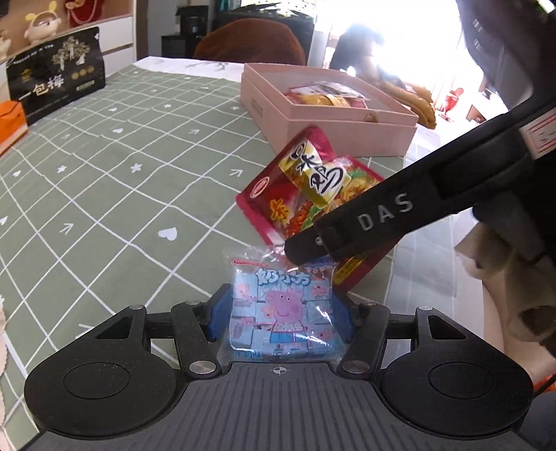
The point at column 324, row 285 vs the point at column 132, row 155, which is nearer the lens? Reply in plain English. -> the point at column 324, row 285
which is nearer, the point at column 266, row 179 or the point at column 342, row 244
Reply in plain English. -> That would be the point at column 342, row 244.
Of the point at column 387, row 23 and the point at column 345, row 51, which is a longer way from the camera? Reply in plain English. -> That's the point at column 387, row 23.
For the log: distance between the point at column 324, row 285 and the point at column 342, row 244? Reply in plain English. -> Close to 4 centimetres.
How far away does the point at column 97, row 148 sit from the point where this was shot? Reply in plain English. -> 26 centimetres from the camera.
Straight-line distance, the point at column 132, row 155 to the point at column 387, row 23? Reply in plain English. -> Best guess: 467 centimetres.
